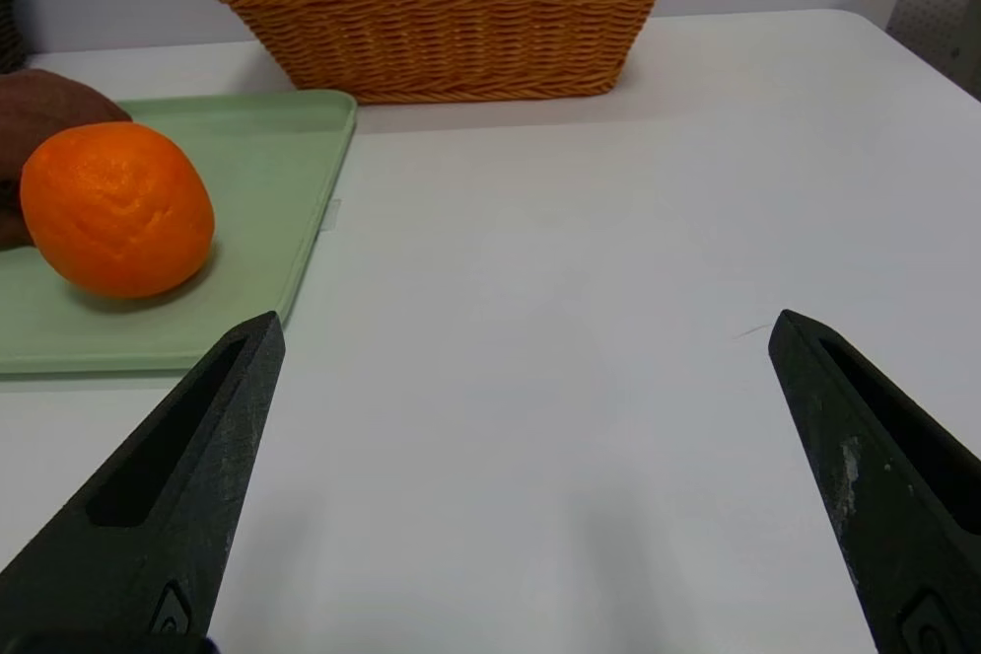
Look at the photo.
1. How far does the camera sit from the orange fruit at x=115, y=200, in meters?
0.256 m.
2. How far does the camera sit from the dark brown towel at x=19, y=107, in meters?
0.333 m.
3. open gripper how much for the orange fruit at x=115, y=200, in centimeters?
7.1 cm.
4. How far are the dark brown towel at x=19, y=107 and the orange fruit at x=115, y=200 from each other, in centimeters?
14.0 cm.
